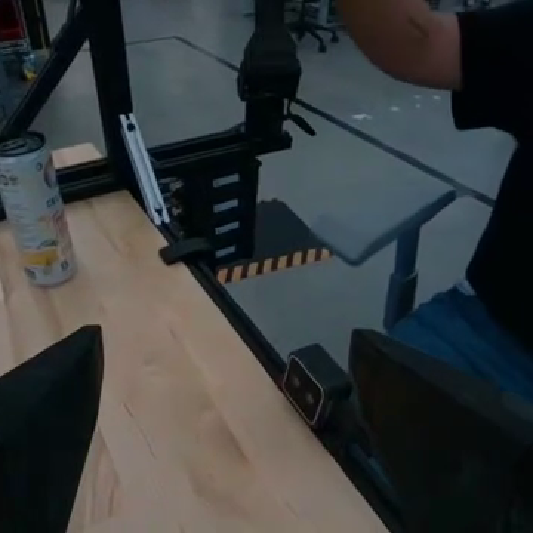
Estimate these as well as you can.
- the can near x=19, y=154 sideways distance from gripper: left 7in
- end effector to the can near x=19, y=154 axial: 14in
